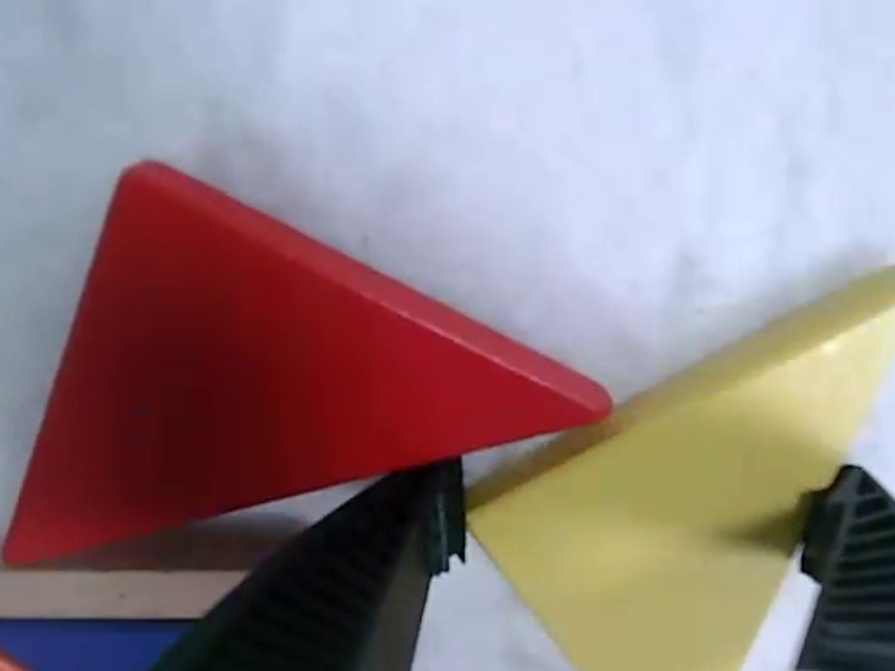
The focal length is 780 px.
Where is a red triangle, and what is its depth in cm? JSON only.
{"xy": [244, 367], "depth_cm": 10.6}
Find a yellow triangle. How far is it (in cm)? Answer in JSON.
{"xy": [645, 533], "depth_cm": 11.9}
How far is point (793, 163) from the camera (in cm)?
10.3
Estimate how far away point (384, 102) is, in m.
0.10
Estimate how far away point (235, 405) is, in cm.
10.9
